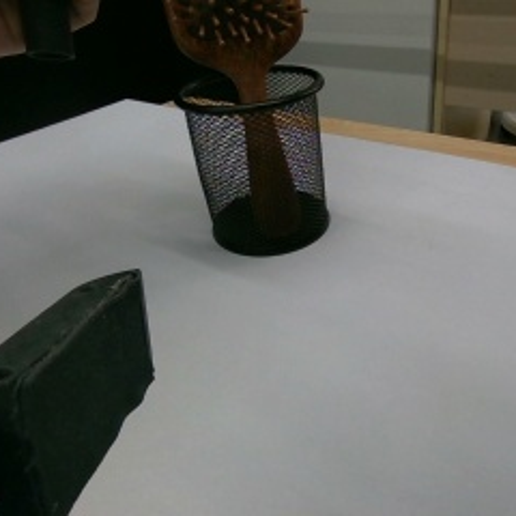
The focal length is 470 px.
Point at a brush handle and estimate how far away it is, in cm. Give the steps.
Position in the image: (39, 50)
Endpoints: (25, 32), (69, 27)
Size in the image = sqrt((69 - 25)^2 + (32 - 27)^2) = 44 px
Real size: about 2.5 cm
Distance = focal length * real size / size in the image = 470 * 2.5 / 44 = 26.7 cm
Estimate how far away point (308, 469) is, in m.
0.18
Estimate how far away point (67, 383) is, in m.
0.06
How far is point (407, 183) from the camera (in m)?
0.38
